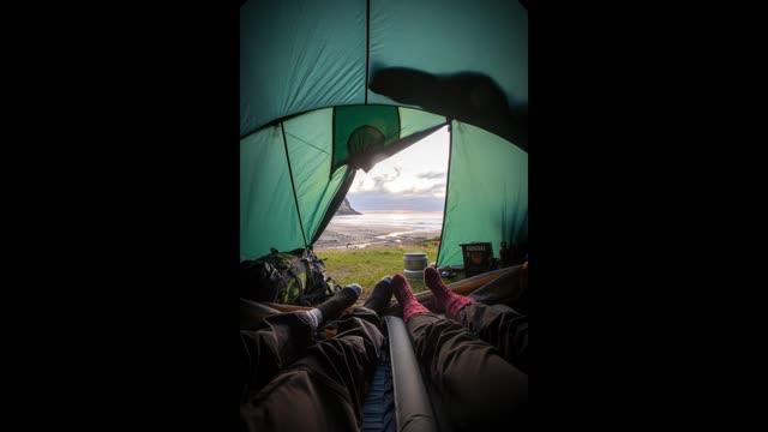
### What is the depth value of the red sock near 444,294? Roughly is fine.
about 4 ft

